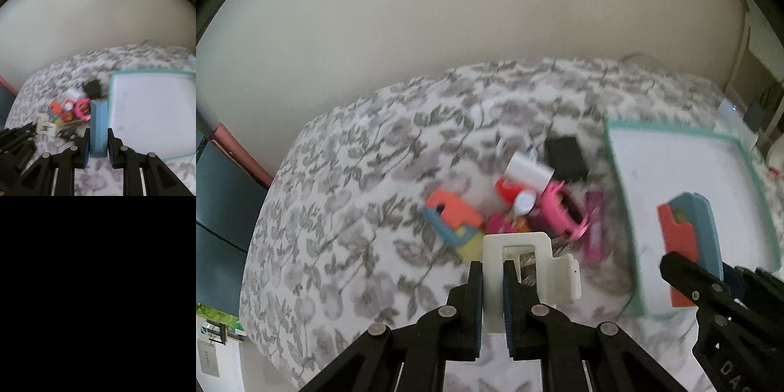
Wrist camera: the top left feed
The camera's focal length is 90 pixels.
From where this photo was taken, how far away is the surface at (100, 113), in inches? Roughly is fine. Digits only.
4

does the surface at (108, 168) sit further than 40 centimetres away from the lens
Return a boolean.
false

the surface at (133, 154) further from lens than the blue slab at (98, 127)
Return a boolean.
false

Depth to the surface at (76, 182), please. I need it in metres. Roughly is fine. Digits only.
0.15

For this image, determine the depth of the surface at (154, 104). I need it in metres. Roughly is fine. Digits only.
0.20

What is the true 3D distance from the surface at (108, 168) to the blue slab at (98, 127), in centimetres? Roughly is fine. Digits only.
14

